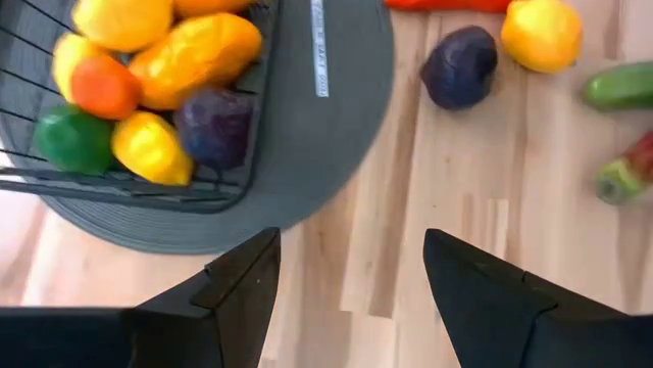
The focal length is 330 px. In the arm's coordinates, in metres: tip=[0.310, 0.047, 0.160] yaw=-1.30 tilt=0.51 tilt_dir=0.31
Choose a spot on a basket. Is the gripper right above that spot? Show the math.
Basket: pixel (35, 19)
Going straight down, the gripper lands at: (345, 243)
Offset right in the image ≈ -0.287 m
Offset up in the image ≈ 0.203 m
Image right, in the arm's axes = (cos(yaw), sin(yaw)) = (cos(-1.30), sin(-1.30)) = (0.267, -0.964)
Image up, in the arm's axes = (-sin(yaw), cos(yaw)) = (0.964, 0.267)
Move = offset right × image right + offset up × image up = -0.287 × (0.267, -0.964) + 0.203 × (0.964, 0.267) = (0.119, 0.331) m
New position = tip + move = (0.310, 0.047) + (0.119, 0.331) = (0.429, 0.378) m
Distance to move = √(0.119² + 0.331²) = 0.352 m
Lined up (within 0.02 m)? 0.352 ≥ 0.02, so no
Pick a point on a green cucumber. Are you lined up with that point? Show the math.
Green cucumber: pixel (617, 90)
Going straight down, the gripper lands at: (345, 243)
Offset right in the image ≈ 0.225 m
Offset up in the image ≈ 0.124 m
Image right, in the arm's axes = (cos(yaw), sin(yaw)) = (cos(-1.30), sin(-1.30)) = (0.267, -0.964)
Image up, in the arm's axes = (-sin(yaw), cos(yaw)) = (0.964, 0.267)
Move = offset right × image right + offset up × image up = 0.225 × (0.267, -0.964) + 0.124 × (0.964, 0.267) = (0.180, -0.184) m
New position = tip + move = (0.310, 0.047) + (0.180, -0.184) = (0.490, -0.137) m
Distance to move = √(0.180² + (-0.184)²) = 0.257 m
Lined up (within 0.02 m)? 0.257 ≥ 0.02, so no
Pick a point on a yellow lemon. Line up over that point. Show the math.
Yellow lemon: pixel (543, 26)
Going straight down, the gripper lands at: (345, 243)
Offset right in the image ≈ 0.158 m
Offset up in the image ≈ 0.170 m
Image right, in the arm's axes = (cos(yaw), sin(yaw)) = (cos(-1.30), sin(-1.30)) = (0.267, -0.964)
Image up, in the arm's axes = (-sin(yaw), cos(yaw)) = (0.964, 0.267)
Move = offset right × image right + offset up × image up = 0.158 × (0.267, -0.964) + 0.170 × (0.964, 0.267) = (0.206, -0.107) m
New position = tip + move = (0.310, 0.047) + (0.206, -0.107) = (0.516, -0.060) m
Distance to move = √(0.206² + (-0.107)²) = 0.232 m
Lined up before moving (within 0.02 m)? 0.232 ≥ 0.02, so no
